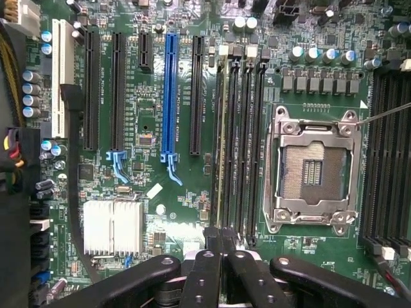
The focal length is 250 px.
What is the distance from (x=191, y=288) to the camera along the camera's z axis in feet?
0.266

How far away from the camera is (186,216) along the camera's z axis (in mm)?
207

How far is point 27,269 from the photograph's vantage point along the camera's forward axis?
183 mm

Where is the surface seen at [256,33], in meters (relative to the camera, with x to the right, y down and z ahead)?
(0.040, -0.097, 0.197)

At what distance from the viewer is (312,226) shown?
0.209 m

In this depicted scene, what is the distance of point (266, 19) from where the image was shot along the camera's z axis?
197mm

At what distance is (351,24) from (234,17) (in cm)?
9.3

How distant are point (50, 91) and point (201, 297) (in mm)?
198

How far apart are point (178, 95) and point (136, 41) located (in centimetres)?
5.4

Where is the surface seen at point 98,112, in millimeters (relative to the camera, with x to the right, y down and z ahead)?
(-85, -36, 201)

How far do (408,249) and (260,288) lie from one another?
7.28 inches

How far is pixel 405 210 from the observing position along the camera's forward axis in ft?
0.677

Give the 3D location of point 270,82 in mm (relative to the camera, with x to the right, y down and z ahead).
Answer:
(52, -59, 200)

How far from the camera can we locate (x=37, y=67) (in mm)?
198

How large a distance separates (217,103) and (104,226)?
13.1cm

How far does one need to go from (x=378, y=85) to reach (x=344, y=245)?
0.437 feet

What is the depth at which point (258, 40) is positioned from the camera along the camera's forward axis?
0.649 ft

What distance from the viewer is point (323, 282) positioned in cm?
8.7
